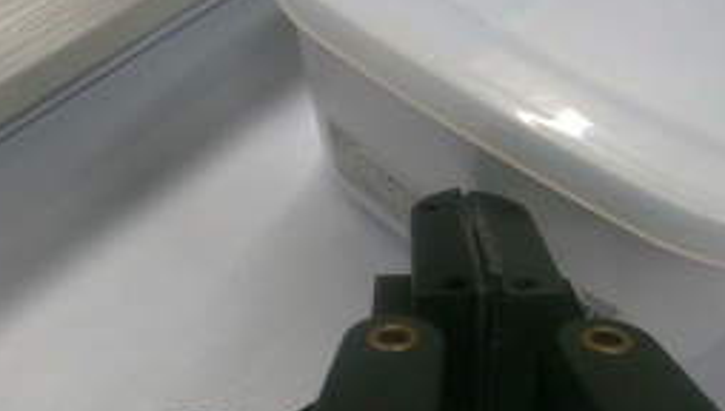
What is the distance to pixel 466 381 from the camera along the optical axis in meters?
0.082

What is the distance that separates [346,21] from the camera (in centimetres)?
10.2

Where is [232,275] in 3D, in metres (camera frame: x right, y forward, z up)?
(-0.030, 0.146, -0.016)

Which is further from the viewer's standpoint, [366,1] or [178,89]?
[178,89]

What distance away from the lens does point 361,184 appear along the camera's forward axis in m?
0.147

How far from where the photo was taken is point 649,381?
0.065 metres

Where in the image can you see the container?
[675,75]

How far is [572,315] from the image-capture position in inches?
3.15

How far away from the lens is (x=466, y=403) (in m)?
0.082

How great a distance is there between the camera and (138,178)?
0.535 feet

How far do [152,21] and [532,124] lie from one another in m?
0.131

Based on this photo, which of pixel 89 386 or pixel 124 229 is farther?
pixel 124 229

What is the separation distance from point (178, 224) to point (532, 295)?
0.101 m

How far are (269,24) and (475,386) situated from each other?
14.3 centimetres

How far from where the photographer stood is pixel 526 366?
0.081 meters

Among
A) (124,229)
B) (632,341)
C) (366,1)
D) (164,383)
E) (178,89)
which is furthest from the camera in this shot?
(178,89)

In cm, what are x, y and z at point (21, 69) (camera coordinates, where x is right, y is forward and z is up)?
(-8.4, 16.5, 3.3)

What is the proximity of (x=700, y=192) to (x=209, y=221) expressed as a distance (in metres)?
0.112
